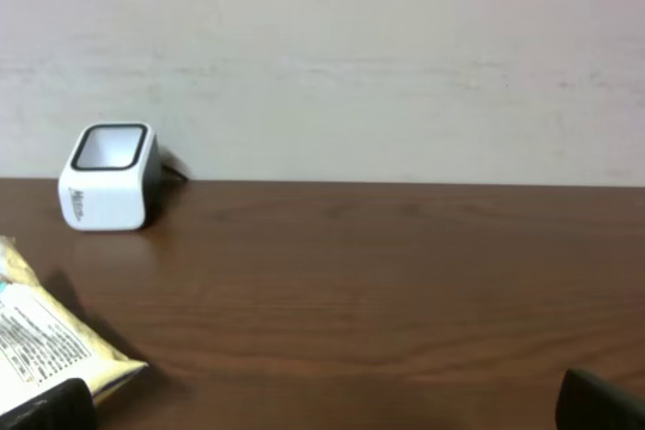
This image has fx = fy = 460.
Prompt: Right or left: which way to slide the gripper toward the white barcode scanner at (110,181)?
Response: I'm going with left.

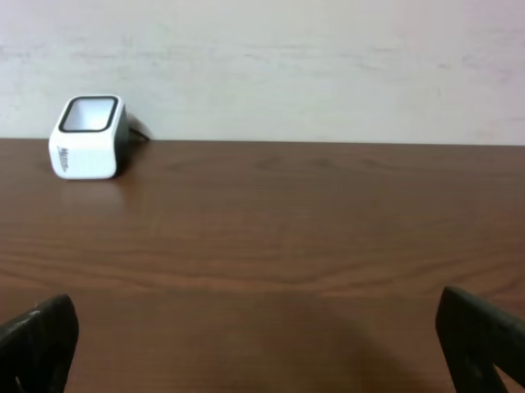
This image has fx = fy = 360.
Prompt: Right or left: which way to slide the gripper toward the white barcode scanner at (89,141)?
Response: I'm going with left.

